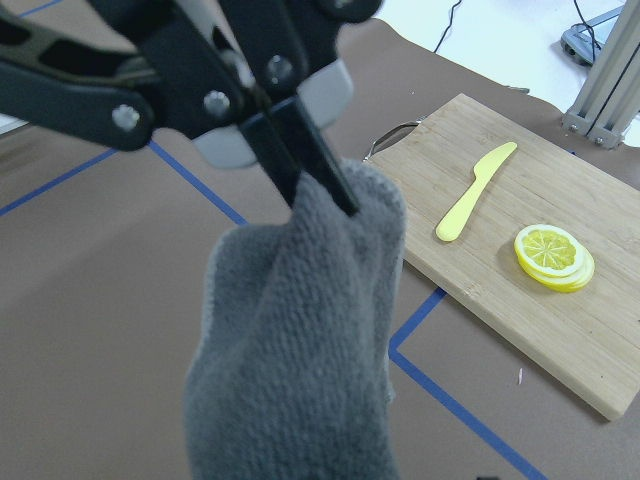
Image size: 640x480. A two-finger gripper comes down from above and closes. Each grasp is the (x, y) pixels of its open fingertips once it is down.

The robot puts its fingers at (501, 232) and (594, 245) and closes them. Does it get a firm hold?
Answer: No

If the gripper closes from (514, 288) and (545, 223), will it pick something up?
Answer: Yes

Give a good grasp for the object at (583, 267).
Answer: [[504, 237], [596, 291]]

